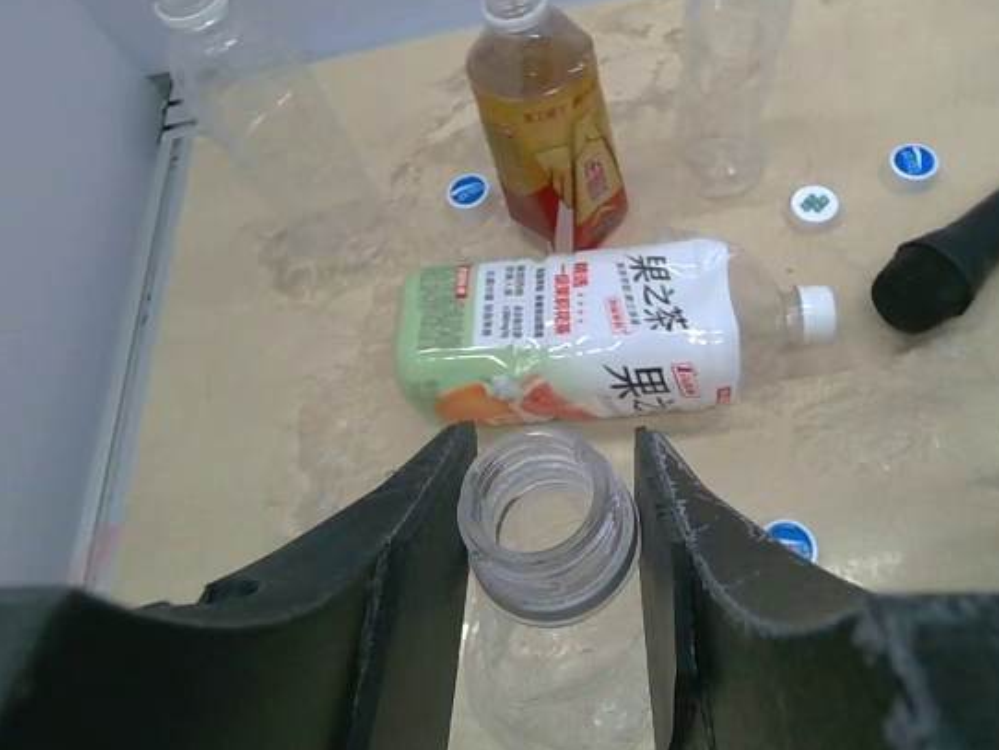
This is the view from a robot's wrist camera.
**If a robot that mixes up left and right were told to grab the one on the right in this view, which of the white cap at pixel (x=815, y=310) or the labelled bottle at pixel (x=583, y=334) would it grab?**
the labelled bottle

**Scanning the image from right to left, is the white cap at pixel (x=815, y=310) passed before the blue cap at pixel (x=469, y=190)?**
yes

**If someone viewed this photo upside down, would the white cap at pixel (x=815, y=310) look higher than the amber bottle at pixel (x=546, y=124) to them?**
yes

